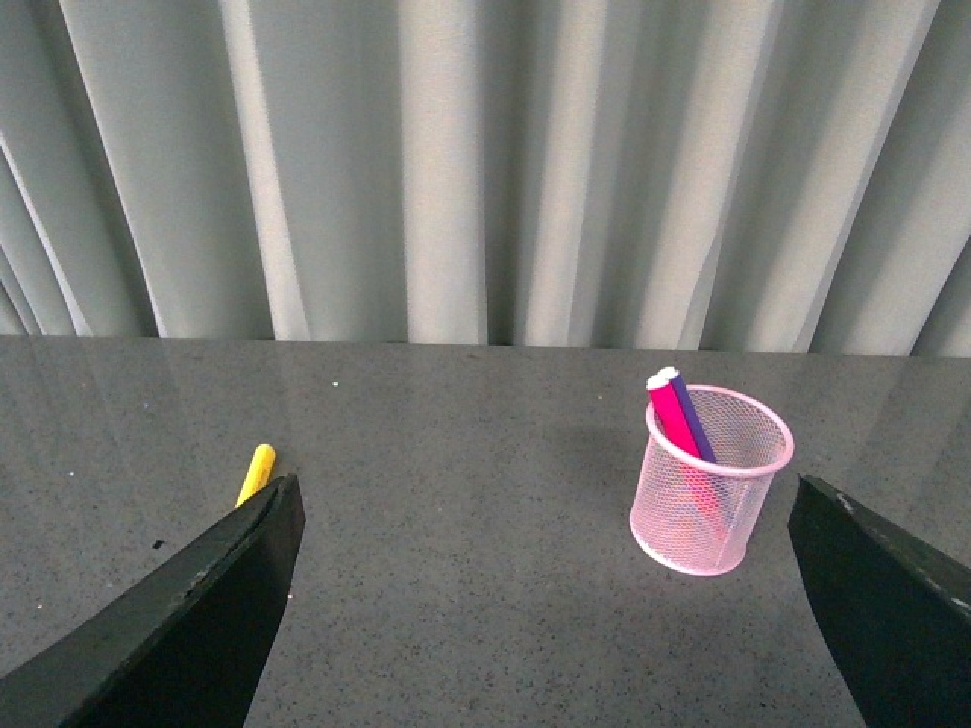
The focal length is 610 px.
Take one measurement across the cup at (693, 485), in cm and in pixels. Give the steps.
Physical size ≈ 12.6 cm
Opposite edges: (658, 560), (738, 393)
Size in the image = √((738 - 658)² + (560 - 393)²) = 185 px
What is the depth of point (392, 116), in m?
0.56
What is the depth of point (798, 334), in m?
0.66
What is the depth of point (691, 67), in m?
0.53
